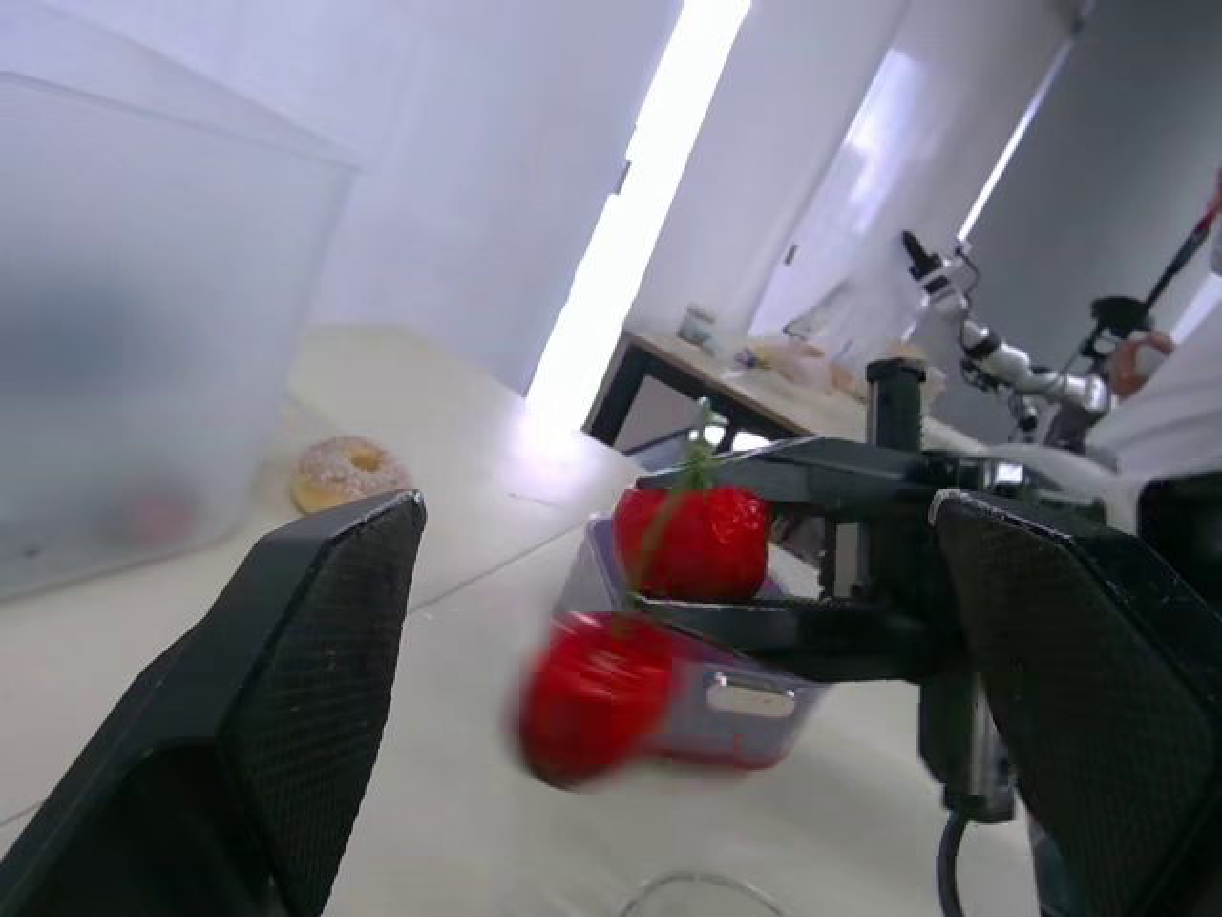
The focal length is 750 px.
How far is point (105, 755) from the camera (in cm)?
5.4
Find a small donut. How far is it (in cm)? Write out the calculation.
Location: (340, 469)
Edges: (290, 483), (392, 456)
Size in pixels = sqrt((392 - 290)^2 + (483 - 456)^2) = 106 px
Physical size: about 7.0 cm
Depth = focal length * physical size / size in pixels = 750 * 7.0 / 106 = 49.5 cm
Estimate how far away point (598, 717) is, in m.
0.113
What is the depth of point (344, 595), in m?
0.075
